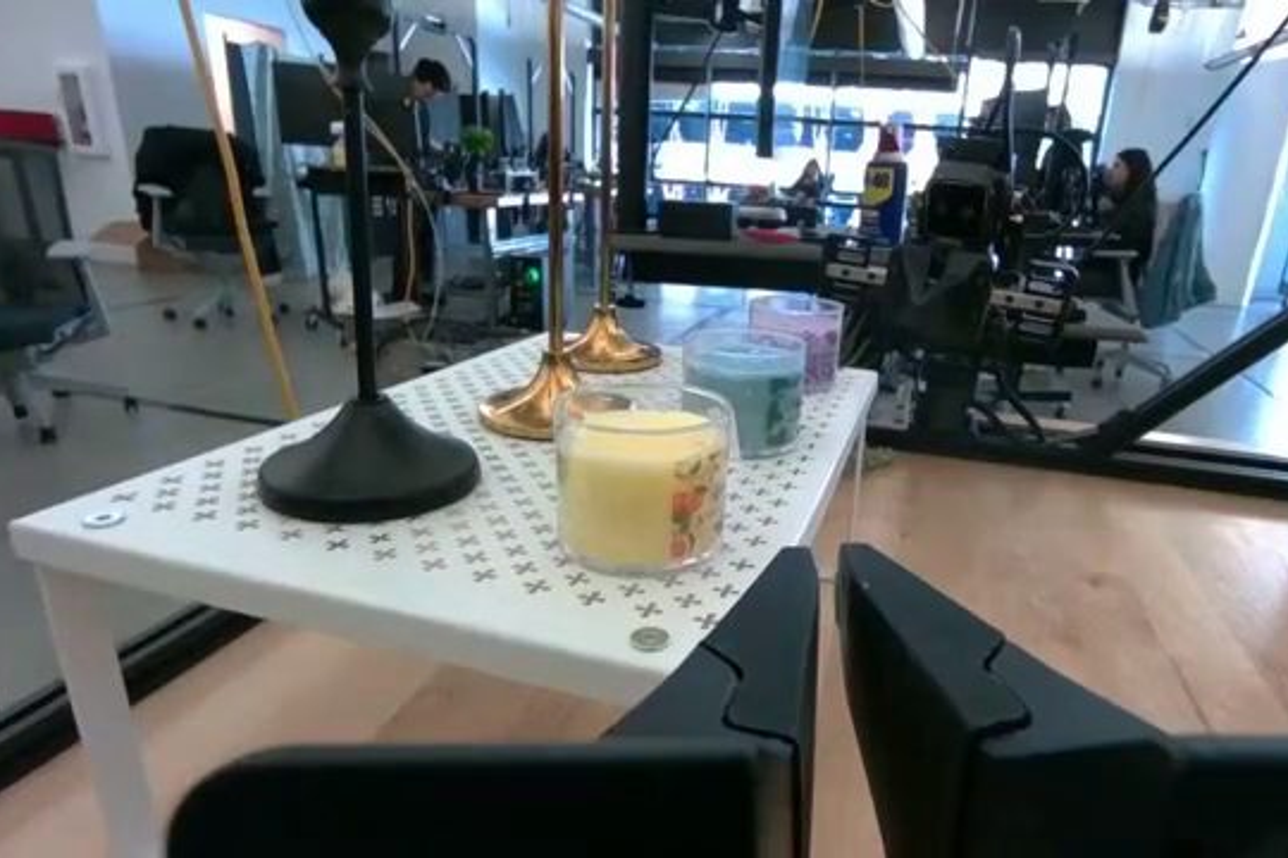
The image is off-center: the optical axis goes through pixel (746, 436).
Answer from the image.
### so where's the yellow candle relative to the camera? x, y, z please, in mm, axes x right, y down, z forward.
(-28, 5, 206)

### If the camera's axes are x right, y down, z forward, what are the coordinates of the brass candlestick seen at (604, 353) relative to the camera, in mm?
(-77, -46, 424)

